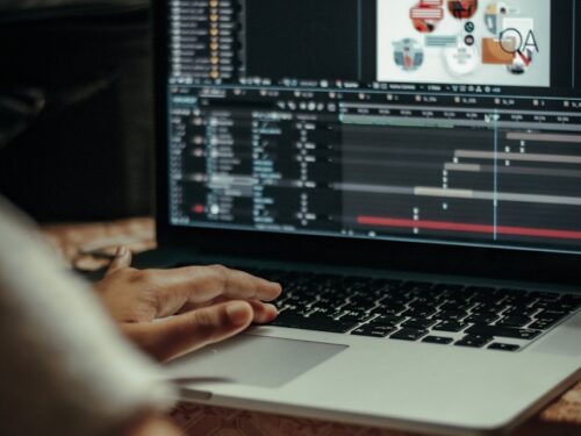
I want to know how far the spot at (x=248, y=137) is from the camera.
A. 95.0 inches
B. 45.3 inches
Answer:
B. 45.3 inches
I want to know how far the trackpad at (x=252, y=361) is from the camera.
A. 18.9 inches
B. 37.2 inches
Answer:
B. 37.2 inches
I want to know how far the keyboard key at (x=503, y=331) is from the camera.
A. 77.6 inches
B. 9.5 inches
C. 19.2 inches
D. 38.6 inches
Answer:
D. 38.6 inches
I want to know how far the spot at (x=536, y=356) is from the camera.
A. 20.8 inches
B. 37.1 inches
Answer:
B. 37.1 inches
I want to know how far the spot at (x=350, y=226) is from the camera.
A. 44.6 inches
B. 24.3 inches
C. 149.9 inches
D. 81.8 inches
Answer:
A. 44.6 inches
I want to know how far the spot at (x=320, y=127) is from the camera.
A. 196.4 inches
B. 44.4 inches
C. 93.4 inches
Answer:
B. 44.4 inches
